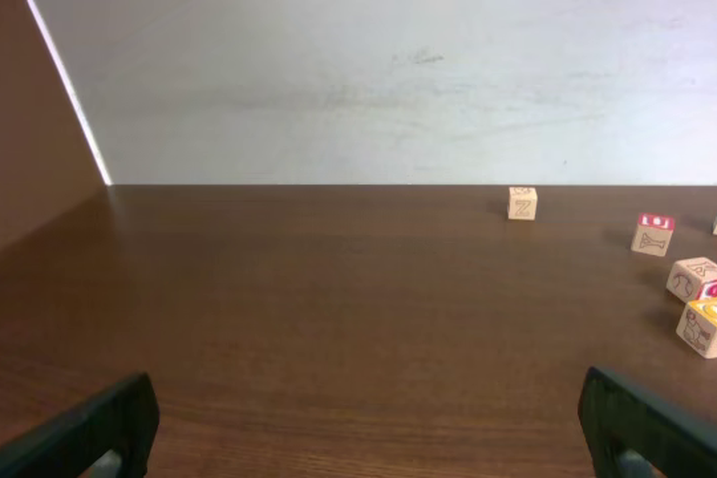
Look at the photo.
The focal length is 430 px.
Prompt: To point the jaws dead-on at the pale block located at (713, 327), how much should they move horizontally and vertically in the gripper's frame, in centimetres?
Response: right 24.2, down 11.6

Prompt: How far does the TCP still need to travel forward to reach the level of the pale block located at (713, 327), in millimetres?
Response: 173

